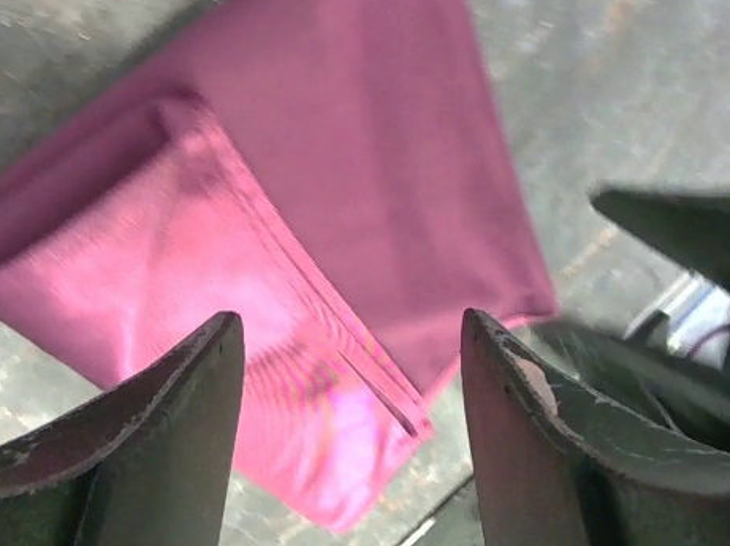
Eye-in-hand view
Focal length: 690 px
* **the cloth at pixel (279, 185) L-R distance from jaws:** 2.4 centimeters left.
* **tool tip to the cloth at pixel (279, 185) along axis:** 7.7 centimeters.
